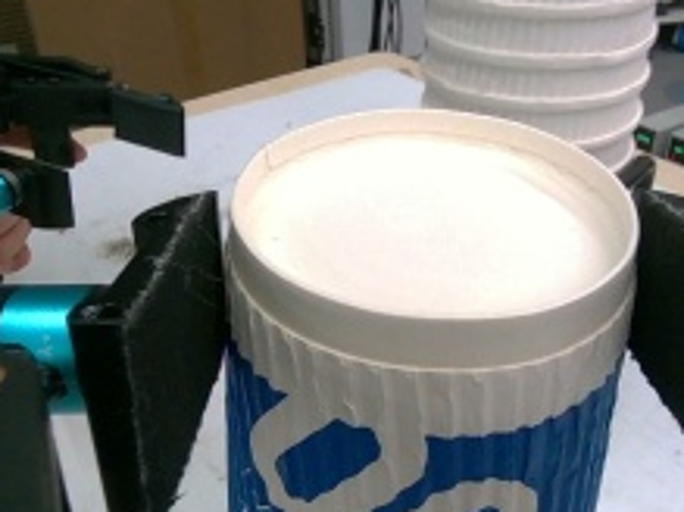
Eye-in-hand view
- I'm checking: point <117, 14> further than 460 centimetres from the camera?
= Nope
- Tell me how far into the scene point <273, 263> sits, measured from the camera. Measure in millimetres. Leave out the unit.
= 84
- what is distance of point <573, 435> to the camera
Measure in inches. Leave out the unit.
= 3.5
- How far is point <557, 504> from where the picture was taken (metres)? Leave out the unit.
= 0.093
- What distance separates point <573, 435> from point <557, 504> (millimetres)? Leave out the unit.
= 12
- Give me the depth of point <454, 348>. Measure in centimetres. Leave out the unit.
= 7.7
